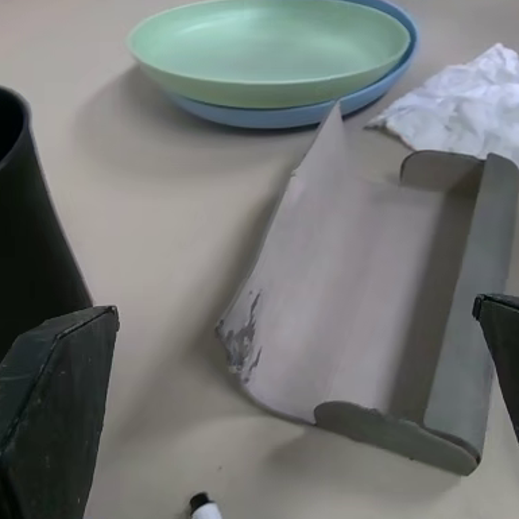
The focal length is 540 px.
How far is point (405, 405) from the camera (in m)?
0.20
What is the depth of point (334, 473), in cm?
18.7
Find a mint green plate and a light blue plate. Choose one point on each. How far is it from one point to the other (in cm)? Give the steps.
Mint green plate: pixel (266, 51), depth ≈ 41.4 cm
Light blue plate: pixel (293, 116), depth ≈ 32.0 cm
Offset in the image plane ≈ 7.7 cm
Depth offset = 41.4 - 32.0 = 9.4 cm
Straight-line distance = √(offset in the image plane² + depth offset²) = √(7.7² + 9.4²) = 12.2 cm
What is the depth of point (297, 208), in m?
0.23
